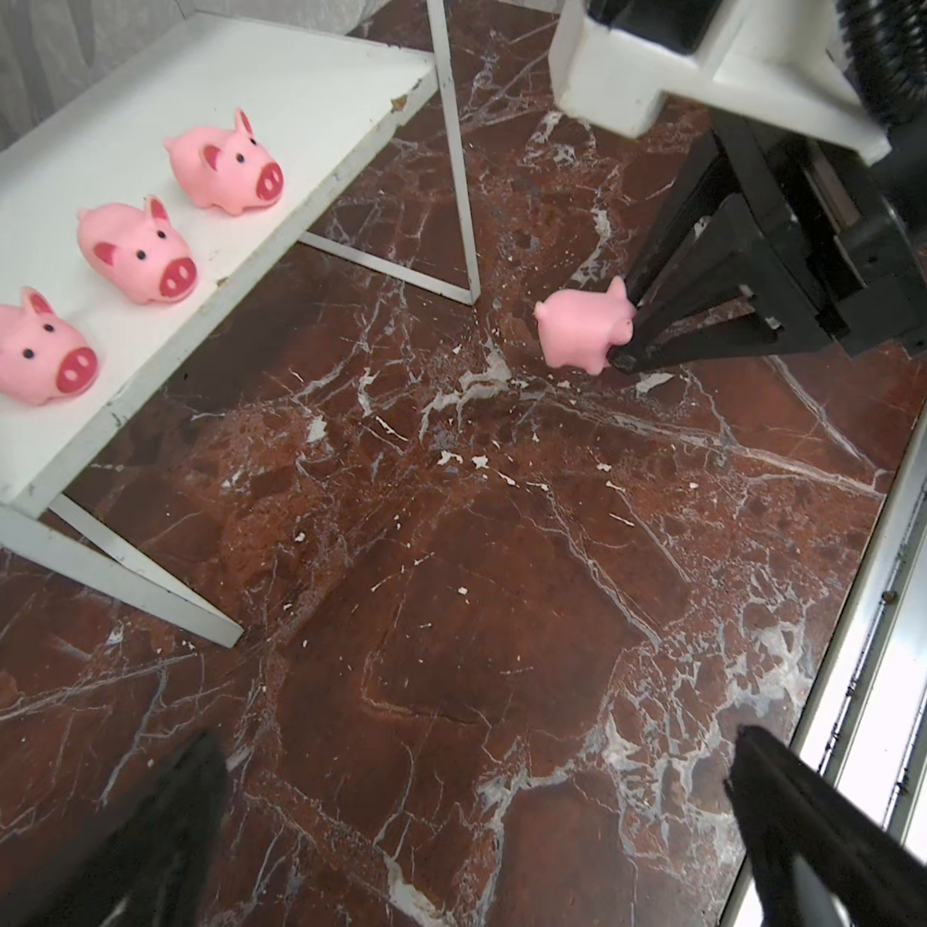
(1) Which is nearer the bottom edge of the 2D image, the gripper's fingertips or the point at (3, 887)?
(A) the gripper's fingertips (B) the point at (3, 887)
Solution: B
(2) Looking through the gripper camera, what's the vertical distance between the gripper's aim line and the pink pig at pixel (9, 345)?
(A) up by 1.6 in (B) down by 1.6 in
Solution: A
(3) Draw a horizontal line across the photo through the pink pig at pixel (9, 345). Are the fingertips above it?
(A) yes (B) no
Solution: B
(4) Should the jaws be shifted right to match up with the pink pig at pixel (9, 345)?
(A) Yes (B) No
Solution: B
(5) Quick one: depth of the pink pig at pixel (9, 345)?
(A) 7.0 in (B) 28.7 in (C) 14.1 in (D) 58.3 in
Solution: A
